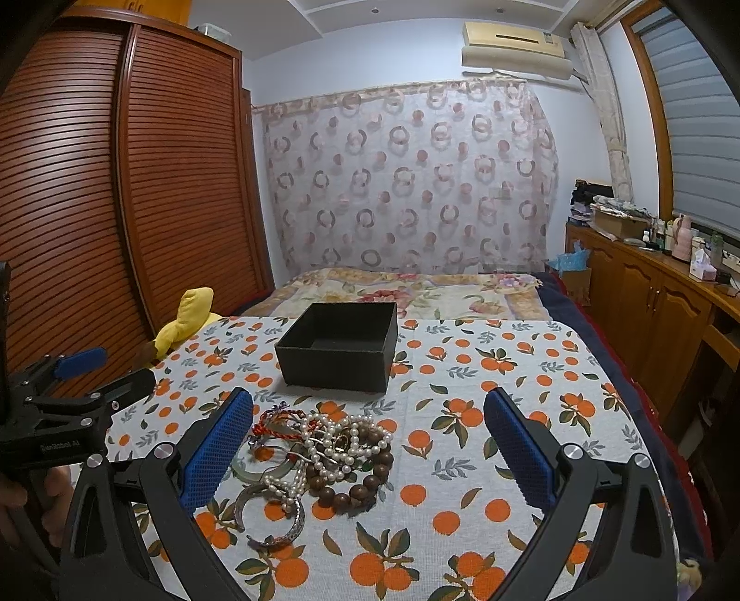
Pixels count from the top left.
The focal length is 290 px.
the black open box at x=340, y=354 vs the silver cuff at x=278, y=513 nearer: The silver cuff.
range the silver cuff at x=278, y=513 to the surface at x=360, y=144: 2.25 m.
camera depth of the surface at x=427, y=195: 1.98 m.
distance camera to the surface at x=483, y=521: 0.16 m.
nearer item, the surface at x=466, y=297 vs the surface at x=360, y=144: The surface at x=466, y=297.
